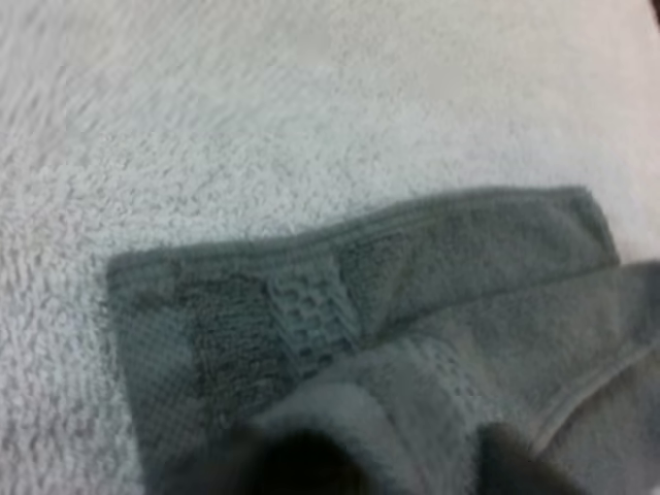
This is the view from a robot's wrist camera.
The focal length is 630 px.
<question>How far does the spot at pixel (x=5, y=131) lie from the point of view of this shot?
A. 197mm
B. 131mm</question>
<answer>B</answer>
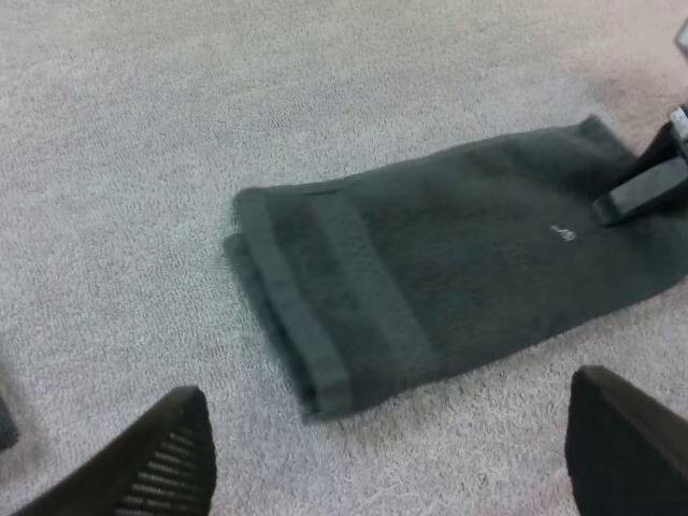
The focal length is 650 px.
<question>How far does the spot at pixel (x=161, y=235) lie from the point of view of this shot?
A. 306mm
B. 155mm
C. 218mm</question>
<answer>A</answer>
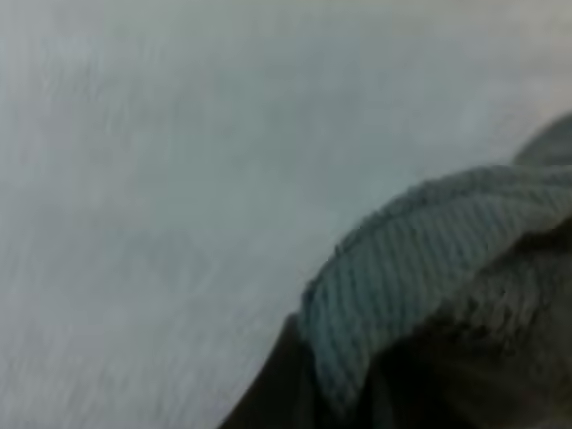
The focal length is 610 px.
<question>How far does the spot at pixel (x=235, y=294) lie from the point of view of this shot?
A. 765mm
B. 363mm</question>
<answer>B</answer>
